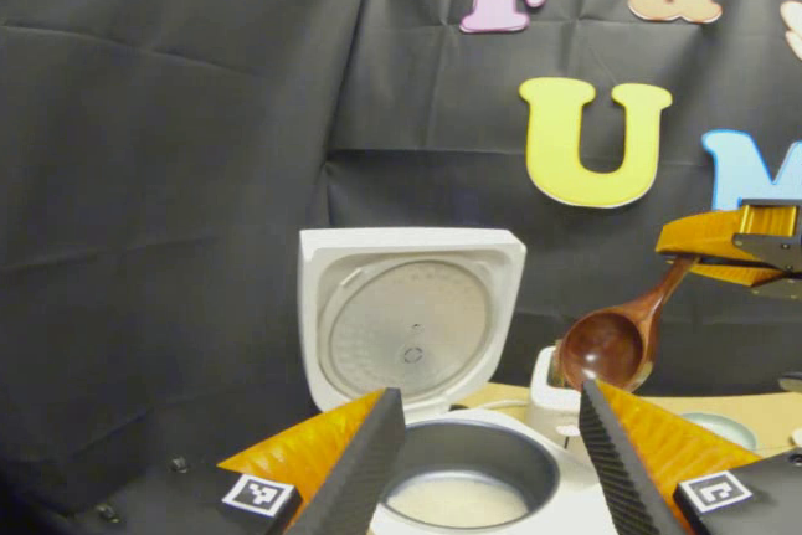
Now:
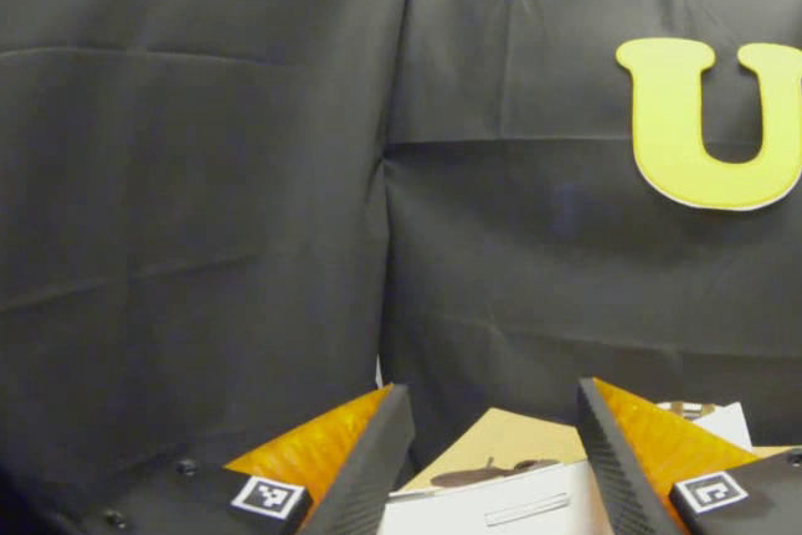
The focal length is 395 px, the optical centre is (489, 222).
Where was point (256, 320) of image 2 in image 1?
[222, 290]
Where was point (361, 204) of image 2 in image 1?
[308, 197]
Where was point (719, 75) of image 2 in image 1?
[597, 107]
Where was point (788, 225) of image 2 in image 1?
[646, 219]
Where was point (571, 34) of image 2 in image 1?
[488, 68]
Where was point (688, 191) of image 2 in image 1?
[566, 193]
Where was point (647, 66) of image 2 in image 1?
[542, 99]
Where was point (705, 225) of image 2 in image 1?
[580, 218]
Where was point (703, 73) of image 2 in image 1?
[584, 106]
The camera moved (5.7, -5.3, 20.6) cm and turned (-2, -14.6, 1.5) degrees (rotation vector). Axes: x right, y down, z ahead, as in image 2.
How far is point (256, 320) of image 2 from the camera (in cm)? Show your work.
In image 1: (222, 290)
Lens distortion: too large to triangulate
Depth by eye ≈ 61.1 cm
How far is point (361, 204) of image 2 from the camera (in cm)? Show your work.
In image 1: (308, 197)
Lens distortion: too large to triangulate
Depth by eye ≈ 79.8 cm
